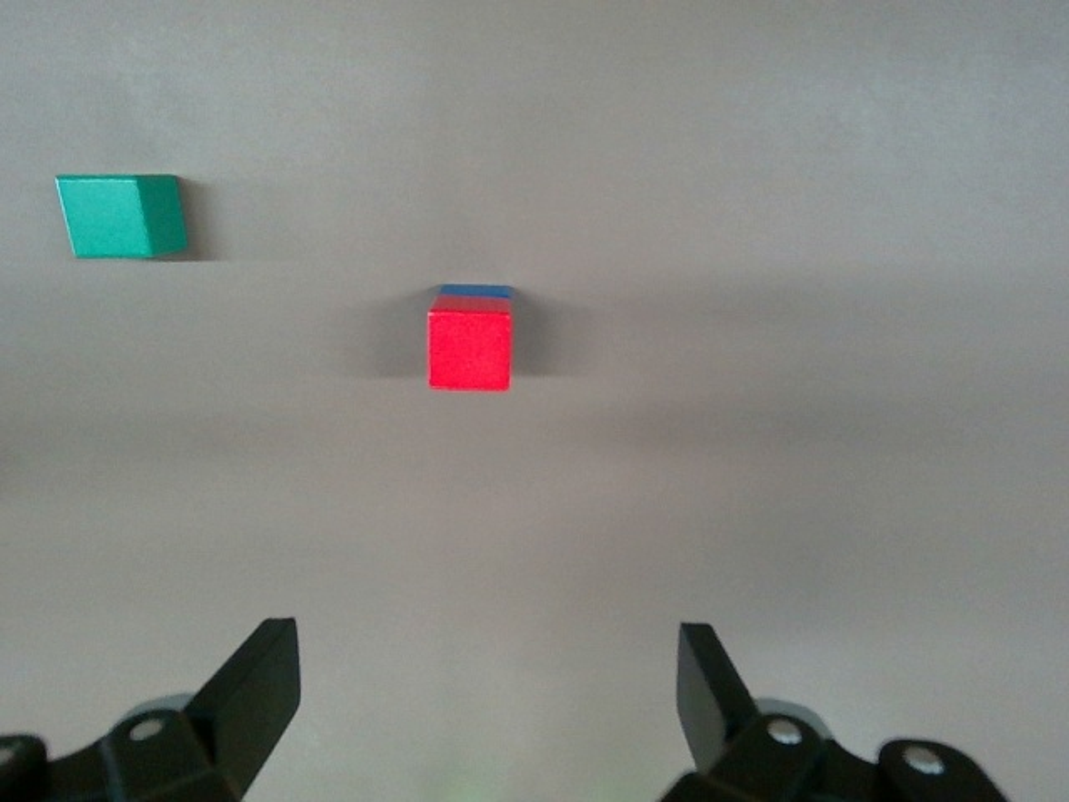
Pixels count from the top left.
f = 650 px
Prompt: Does the red block at pixel (470,329) stretch wider than 9.5 cm?
Options: Yes | No
Response: No

Prompt: Which is at less depth: the blue block at pixel (470,291) or the red block at pixel (470,329)?
Options: the red block | the blue block
Response: the red block

